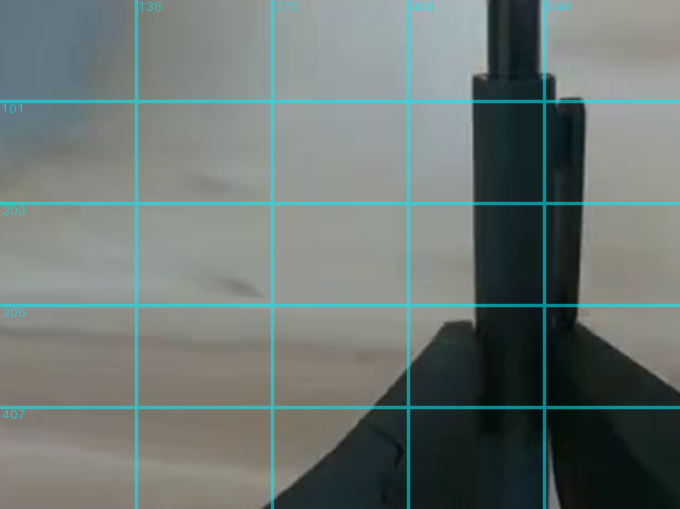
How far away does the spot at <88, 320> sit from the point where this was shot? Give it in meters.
0.235 metres.
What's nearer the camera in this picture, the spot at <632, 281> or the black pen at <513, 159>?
The black pen at <513, 159>.
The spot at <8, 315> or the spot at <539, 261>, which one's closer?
The spot at <539, 261>.
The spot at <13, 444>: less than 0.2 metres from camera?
No.
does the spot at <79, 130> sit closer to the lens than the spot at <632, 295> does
No.
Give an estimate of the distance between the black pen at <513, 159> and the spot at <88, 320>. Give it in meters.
0.171 metres.
